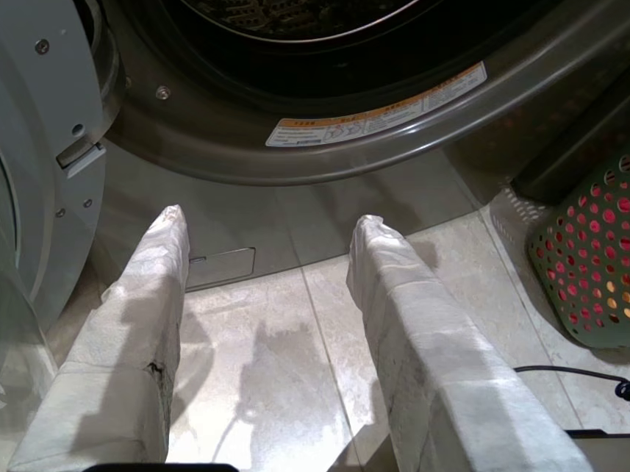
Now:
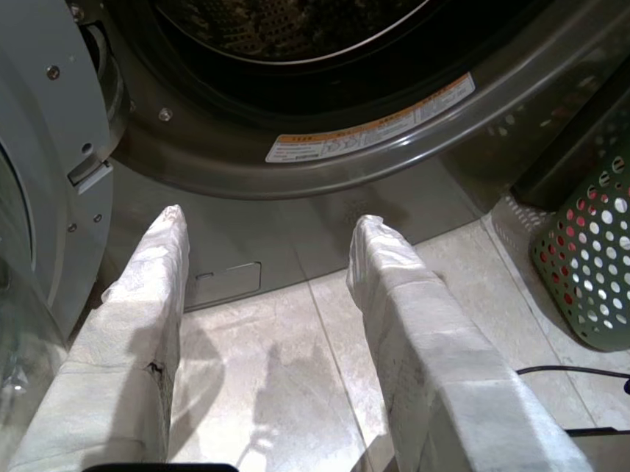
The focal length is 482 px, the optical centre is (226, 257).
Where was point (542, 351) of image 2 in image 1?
[532, 345]
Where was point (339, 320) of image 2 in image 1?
[332, 307]
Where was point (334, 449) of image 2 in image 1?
[321, 437]
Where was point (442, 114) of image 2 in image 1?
[450, 103]
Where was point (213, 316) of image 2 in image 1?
[204, 299]
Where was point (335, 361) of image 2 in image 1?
[326, 349]
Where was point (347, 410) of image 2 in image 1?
[335, 398]
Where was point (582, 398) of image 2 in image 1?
[568, 394]
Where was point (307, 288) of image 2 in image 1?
[301, 274]
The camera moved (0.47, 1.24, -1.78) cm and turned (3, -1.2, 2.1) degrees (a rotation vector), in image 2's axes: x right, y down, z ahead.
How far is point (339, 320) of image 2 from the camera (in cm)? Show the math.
Same point in image 1: (332, 307)
Lens distortion: small
Without the rotation = (332, 307) rotated by (-3, 1.2, -2.1) degrees = (346, 329)
Parallax in y = 329 - 320 = 9 px, too small to triangulate
Estimated depth ≈ 78.7 cm
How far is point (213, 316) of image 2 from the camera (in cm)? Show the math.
Same point in image 1: (204, 299)
Lens distortion: small
Without the rotation = (204, 299) rotated by (-3, 1.2, -2.1) degrees = (216, 325)
Parallax in y = 325 - 316 = 9 px, too small to triangulate
Estimated depth ≈ 79.8 cm
